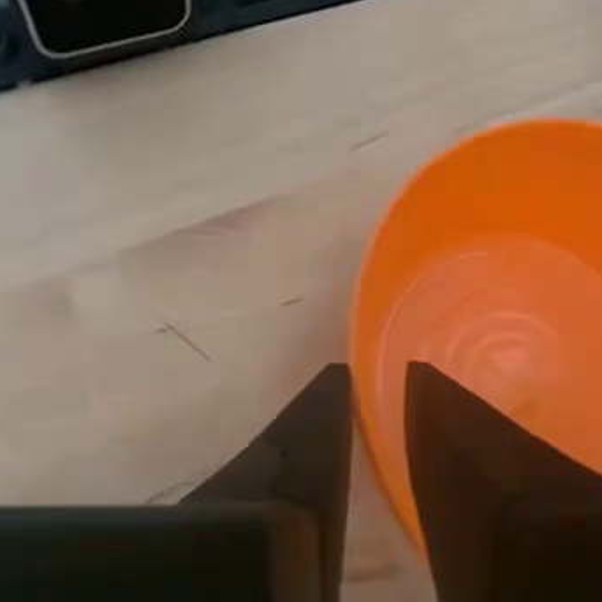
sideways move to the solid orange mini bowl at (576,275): 6.0 cm right
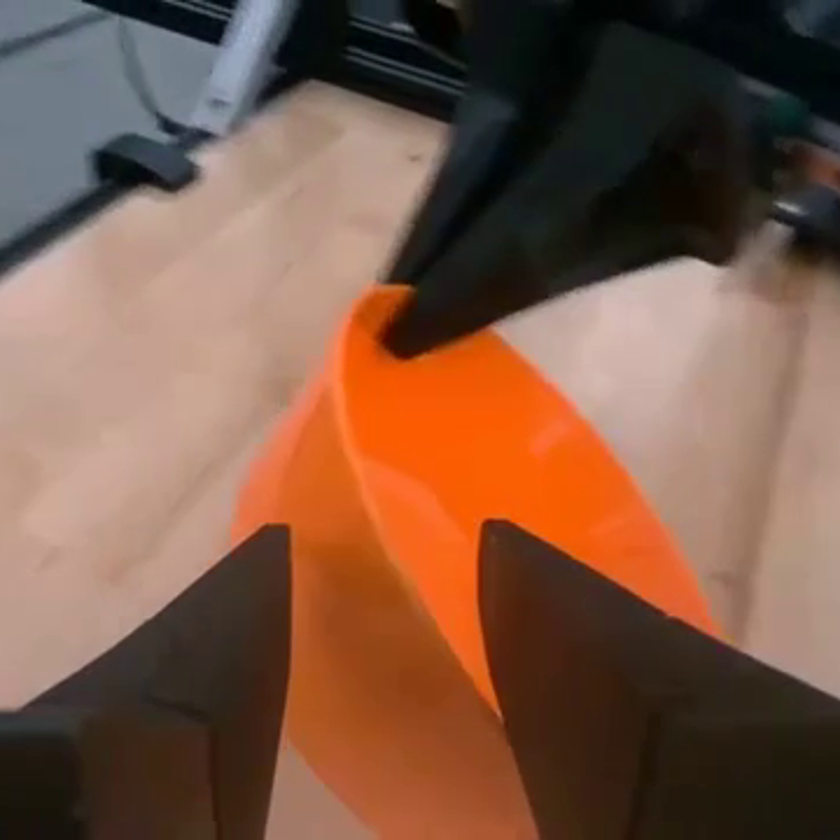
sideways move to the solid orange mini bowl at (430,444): 1.6 cm right
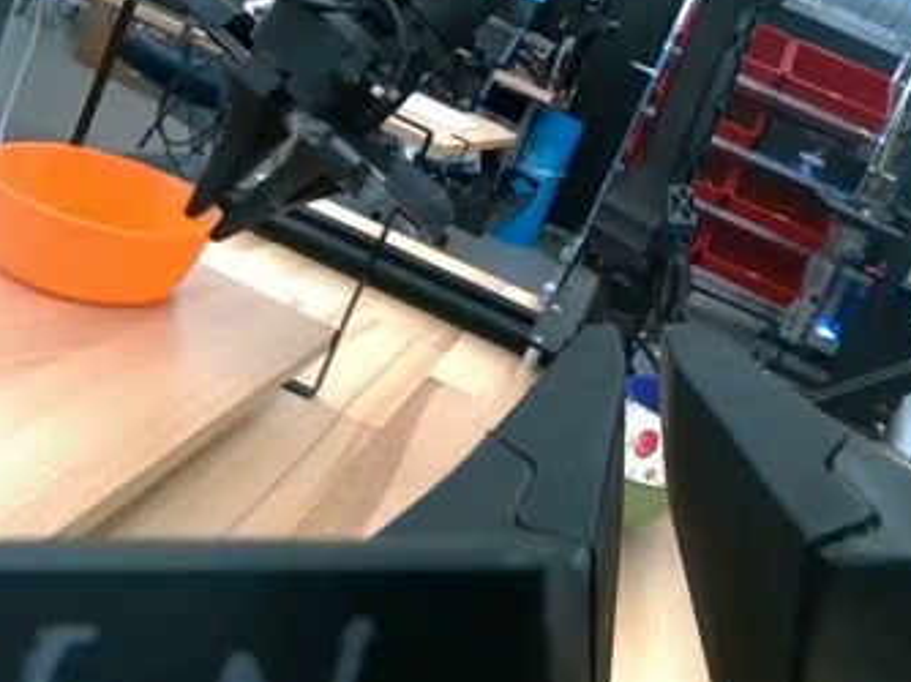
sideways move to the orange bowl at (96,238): 24.1 cm left
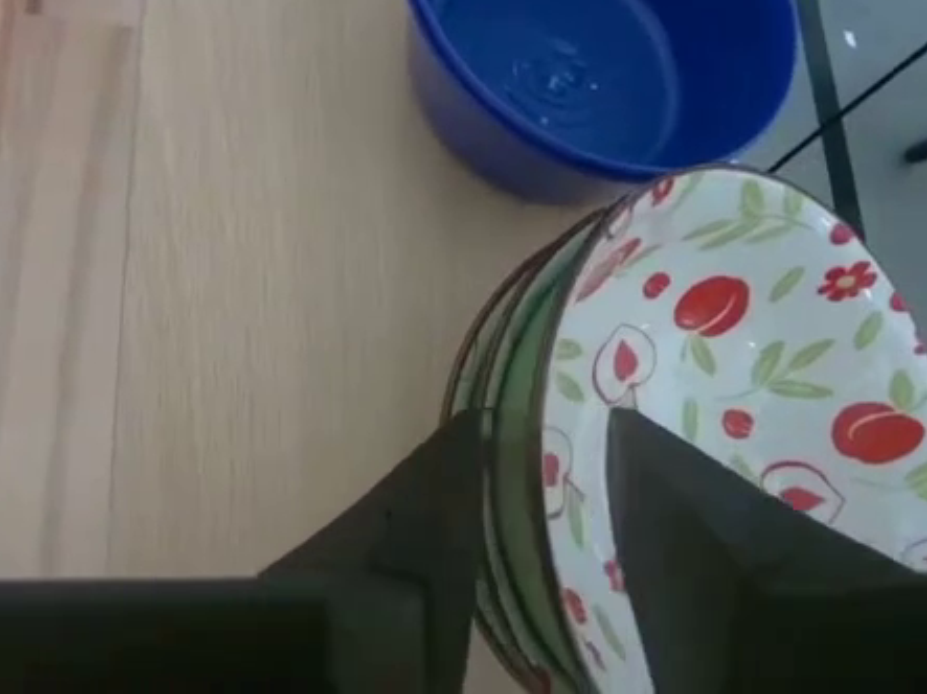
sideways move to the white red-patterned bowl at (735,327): 5.1 cm right
